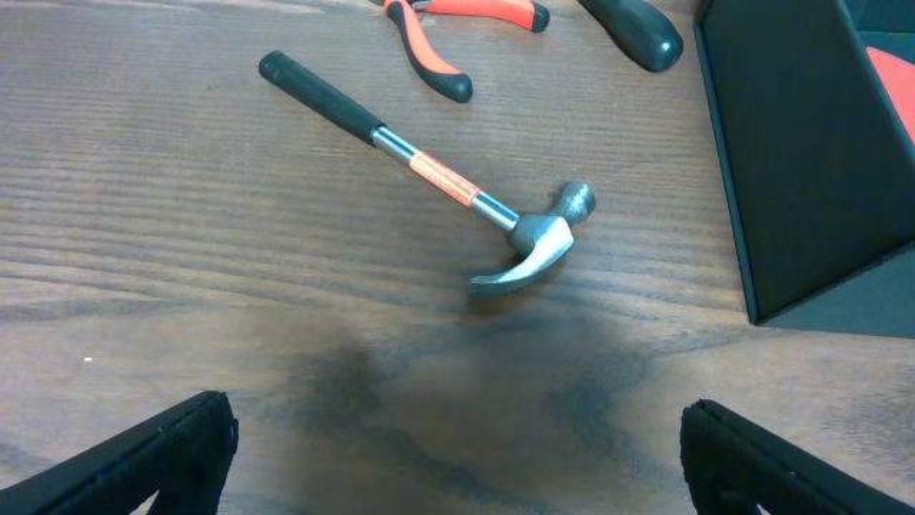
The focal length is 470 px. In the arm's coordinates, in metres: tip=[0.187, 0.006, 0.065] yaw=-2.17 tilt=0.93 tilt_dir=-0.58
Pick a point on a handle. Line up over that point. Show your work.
Handle: at (283, 72)
Spot straight below the gripper: (460, 453)
Error right in the image ≈ -0.092 m
Error up in the image ≈ 0.176 m
Image right, in the arm's axes = (cos(yaw), sin(yaw)) = (cos(-2.17), sin(-2.17)) = (-0.564, -0.826)
Image up, in the arm's axes = (-sin(yaw), cos(yaw)) = (0.826, -0.564)
Move = error right × image right + error up × image up = -0.092 × (-0.564, -0.826) + 0.176 × (0.826, -0.564) = (0.197, -0.023) m
Target = tip + move = (0.187, 0.006) + (0.197, -0.023) = (0.384, -0.017) m
Distance to move = √(0.197² + (-0.023)²) = 0.198 m
Lined up to begin with (within 0.02 m)? 0.198 ≥ 0.02, so no
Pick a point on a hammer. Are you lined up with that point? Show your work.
Hammer: at (538, 233)
Spot straight below the gripper: (460, 453)
Error right in the image ≈ 0.029 m
Error up in the image ≈ 0.079 m
Image right, in the arm's axes = (cos(yaw), sin(yaw)) = (cos(-2.17), sin(-2.17)) = (-0.564, -0.826)
Image up, in the arm's axes = (-sin(yaw), cos(yaw)) = (0.826, -0.564)
Move = error right × image right + error up × image up = 0.029 × (-0.564, -0.826) + 0.079 × (0.826, -0.564) = (0.049, -0.069) m
Target = tip + move = (0.187, 0.006) + (0.049, -0.069) = (0.236, -0.063) m
Distance to move = √(0.049² + (-0.069)²) = 0.085 m
Lined up (within 0.02 m)? 0.085 ≥ 0.02, so no
